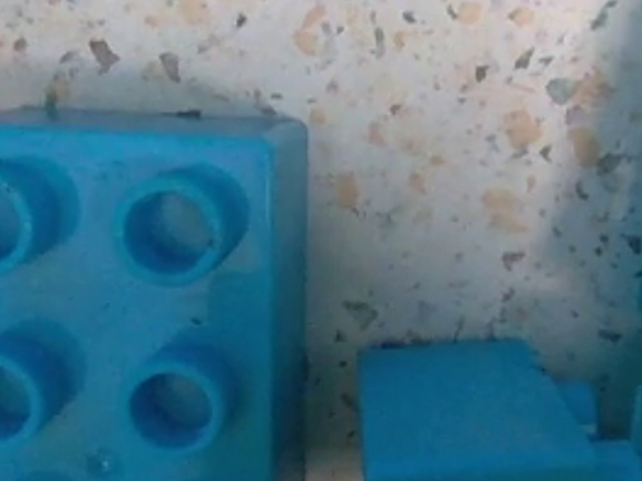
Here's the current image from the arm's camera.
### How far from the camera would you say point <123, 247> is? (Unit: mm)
87mm from the camera.

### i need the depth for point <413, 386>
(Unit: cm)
9cm or so.

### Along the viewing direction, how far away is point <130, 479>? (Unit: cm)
It's 9cm away.

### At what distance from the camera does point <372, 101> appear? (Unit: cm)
Roughly 10cm from the viewpoint.

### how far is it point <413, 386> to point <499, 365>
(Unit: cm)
Estimated: 1cm.

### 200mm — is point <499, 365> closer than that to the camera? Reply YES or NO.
YES

